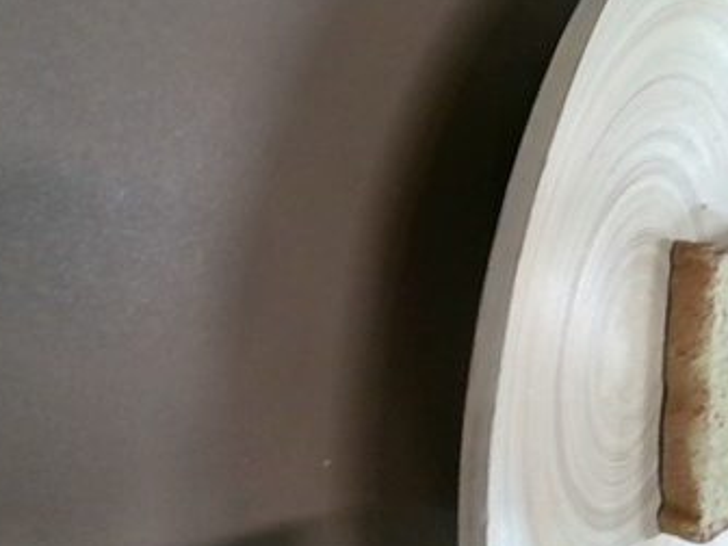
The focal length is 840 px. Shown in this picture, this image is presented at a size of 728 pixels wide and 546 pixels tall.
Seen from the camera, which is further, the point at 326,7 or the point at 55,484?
the point at 326,7

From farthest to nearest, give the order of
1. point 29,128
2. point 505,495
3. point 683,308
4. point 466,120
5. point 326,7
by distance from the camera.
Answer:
1. point 683,308
2. point 466,120
3. point 505,495
4. point 326,7
5. point 29,128

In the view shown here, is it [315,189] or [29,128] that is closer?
[29,128]

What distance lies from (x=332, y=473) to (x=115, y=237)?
8.2 centimetres

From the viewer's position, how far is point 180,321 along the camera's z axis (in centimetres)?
15.9

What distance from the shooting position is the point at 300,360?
7.31 inches

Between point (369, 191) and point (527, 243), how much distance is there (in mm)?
43

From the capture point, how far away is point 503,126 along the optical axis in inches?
9.57

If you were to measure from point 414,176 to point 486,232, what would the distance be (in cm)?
4.0

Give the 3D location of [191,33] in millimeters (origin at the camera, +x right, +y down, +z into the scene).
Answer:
(-31, -43, 155)

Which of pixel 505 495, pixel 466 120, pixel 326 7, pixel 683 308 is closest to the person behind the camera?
pixel 326 7

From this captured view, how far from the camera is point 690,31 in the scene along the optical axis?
0.271 meters

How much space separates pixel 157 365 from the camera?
0.156m

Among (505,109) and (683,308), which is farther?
(683,308)

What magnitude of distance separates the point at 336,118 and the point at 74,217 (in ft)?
0.220

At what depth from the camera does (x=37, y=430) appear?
0.454 ft

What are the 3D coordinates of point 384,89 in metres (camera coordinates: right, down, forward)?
(0.005, -0.042, 0.199)

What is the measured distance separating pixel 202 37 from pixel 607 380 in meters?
0.188

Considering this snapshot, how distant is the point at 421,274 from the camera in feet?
0.715

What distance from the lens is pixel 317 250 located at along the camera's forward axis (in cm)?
18.7

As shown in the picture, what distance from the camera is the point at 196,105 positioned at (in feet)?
0.517

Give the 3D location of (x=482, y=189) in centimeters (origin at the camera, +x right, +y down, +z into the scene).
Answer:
(3.3, -2.3, 23.7)

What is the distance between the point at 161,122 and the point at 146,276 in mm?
27
